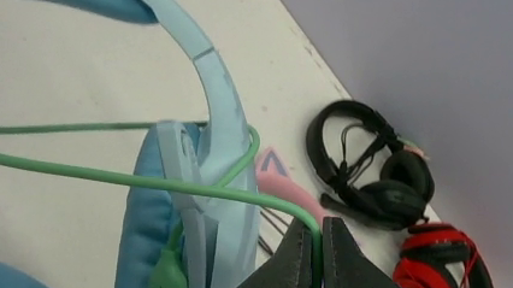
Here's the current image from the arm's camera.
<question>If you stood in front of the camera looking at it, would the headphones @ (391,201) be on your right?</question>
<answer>No</answer>
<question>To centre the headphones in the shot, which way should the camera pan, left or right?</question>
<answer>Right</answer>
